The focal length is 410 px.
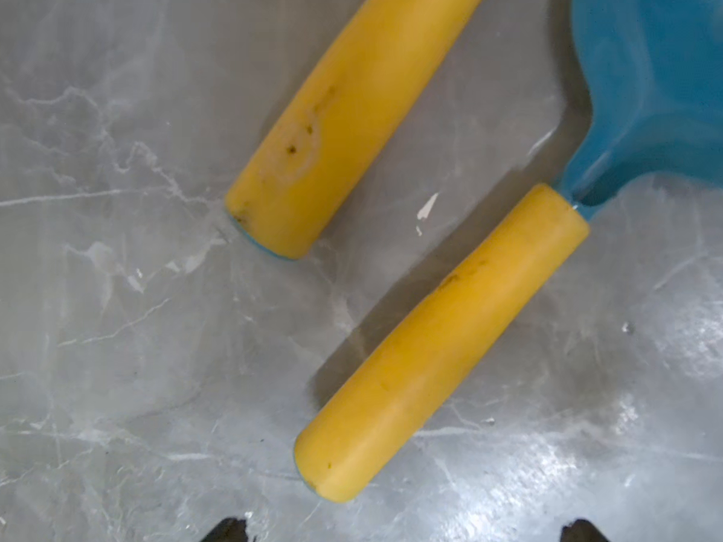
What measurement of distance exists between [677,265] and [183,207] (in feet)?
0.503

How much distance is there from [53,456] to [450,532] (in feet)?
0.598

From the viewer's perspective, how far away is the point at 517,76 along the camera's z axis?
109mm

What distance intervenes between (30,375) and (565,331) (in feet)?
0.722

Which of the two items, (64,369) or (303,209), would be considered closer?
(303,209)

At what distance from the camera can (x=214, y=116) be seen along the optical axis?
0.141m

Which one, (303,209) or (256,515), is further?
(256,515)

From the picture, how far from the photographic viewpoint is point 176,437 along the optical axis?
16.7 cm

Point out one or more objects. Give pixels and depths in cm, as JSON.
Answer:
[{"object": "table", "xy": [56, 352], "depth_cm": 18.2}]

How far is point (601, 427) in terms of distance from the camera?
11.1cm

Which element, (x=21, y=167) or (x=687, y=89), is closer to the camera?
(x=687, y=89)

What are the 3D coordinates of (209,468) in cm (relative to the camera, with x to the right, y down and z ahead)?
(-6.0, 7.5, 16.4)

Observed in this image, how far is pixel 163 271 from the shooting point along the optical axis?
15.7 cm

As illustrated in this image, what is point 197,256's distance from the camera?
15.1 centimetres

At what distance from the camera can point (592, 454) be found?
0.371 ft

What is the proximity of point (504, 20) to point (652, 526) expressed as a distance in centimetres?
14.1

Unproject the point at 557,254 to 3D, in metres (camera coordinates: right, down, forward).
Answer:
(0.048, -0.004, 0.095)

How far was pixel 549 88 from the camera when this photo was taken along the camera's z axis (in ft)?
0.349
